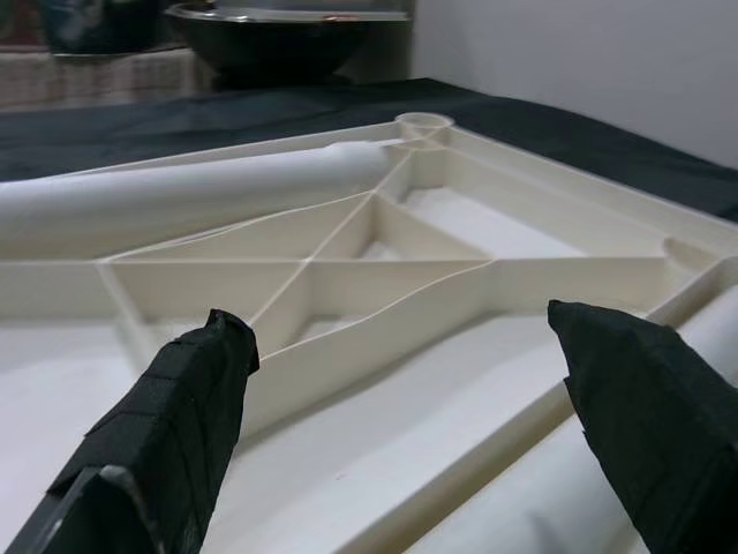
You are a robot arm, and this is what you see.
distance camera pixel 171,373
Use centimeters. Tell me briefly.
Seen from the camera, pixel 171,373 lies at a depth of 7.1 centimeters.
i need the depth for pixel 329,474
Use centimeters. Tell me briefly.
The estimated depth of pixel 329,474 from the camera is 15.6 centimeters.
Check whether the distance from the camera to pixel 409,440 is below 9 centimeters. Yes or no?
no
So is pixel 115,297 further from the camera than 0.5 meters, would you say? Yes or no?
no
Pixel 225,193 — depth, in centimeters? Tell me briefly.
Measured from the camera, pixel 225,193 is 27.5 centimeters away.
